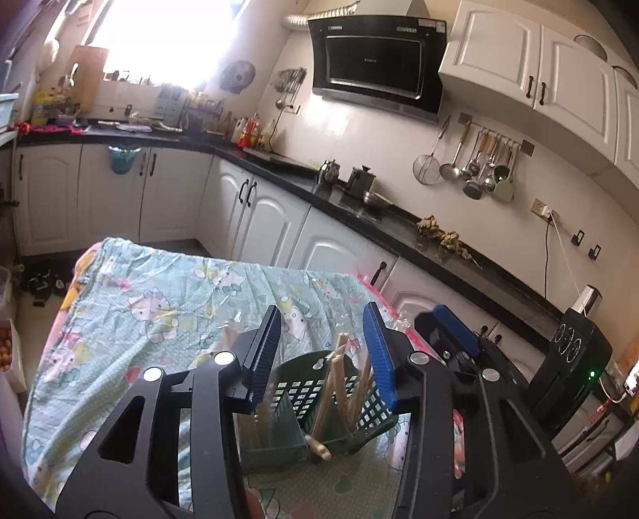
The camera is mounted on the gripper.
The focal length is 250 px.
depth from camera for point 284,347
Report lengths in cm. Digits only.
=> 41.8
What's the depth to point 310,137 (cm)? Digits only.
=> 157.7
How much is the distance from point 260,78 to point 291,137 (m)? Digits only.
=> 0.707
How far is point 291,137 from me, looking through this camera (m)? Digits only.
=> 1.674
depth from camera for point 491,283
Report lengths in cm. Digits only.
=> 75.1
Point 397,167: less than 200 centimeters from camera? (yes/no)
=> yes
